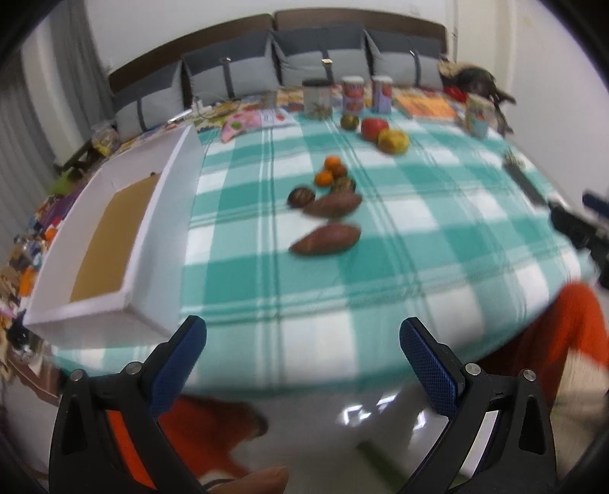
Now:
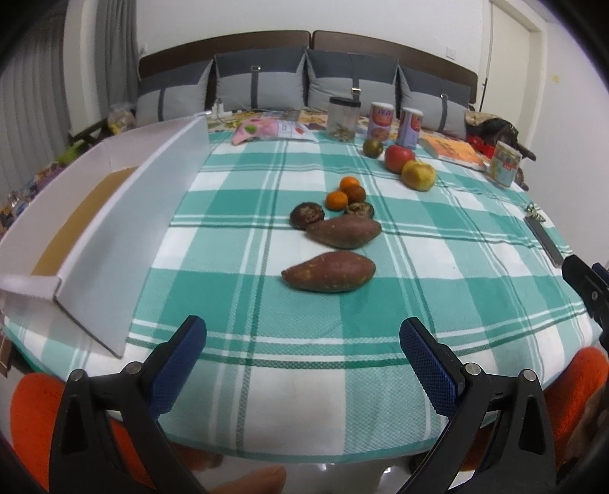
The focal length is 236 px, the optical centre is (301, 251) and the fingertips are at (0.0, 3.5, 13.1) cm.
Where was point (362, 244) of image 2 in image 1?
[348, 213]
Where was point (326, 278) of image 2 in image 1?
[324, 246]
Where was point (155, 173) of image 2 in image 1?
[169, 188]
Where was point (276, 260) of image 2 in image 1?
[283, 238]
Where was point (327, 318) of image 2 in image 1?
[330, 273]
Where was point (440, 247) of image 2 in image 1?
[417, 204]
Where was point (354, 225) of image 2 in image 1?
[339, 200]
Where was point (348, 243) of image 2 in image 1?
[337, 213]
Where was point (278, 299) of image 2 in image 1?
[291, 266]
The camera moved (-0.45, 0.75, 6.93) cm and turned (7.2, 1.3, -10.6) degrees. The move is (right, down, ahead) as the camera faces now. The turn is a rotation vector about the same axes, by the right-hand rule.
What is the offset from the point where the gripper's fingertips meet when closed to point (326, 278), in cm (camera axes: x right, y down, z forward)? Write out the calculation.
In image 1: (324, 246)
Lens distortion: small
With the camera's turn undone = (324, 246) rotated by (-7.2, -1.3, 10.6) degrees = (317, 279)
Parallax in x = 317 − 326 = -9 px, too small to triangulate
Depth by eye ≈ 21.4 cm
Right of the camera = (x − centre x) × depth / focal length = (326 − 301) × 21.4 / 236 = 2.3 cm
Down from the camera = (y − centre y) × depth / focal length = (278 − 251) × 21.4 / 236 = 2.4 cm
Offset = (right, down, depth) − fingertips = (2.3, 2.4, 21.4) − (0.0, 3.5, 13.1) = (2.3, -1.1, 8.3) cm
Would closing now pinch that exact spot? no
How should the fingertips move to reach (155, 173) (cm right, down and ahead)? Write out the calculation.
In image 1: (169, 188)
Lens distortion: too large to triangulate
Depth by eye ≈ 24.5 cm
Right of the camera ≈ -18.5 cm
Down from the camera ≈ -9.9 cm
Offset = (right, down, depth) − fingertips = (-18.5, -9.9, 24.5) − (0.0, 3.5, 13.1) = (-18.5, -13.4, 11.4) cm
Would closing now pinch that exact spot? no
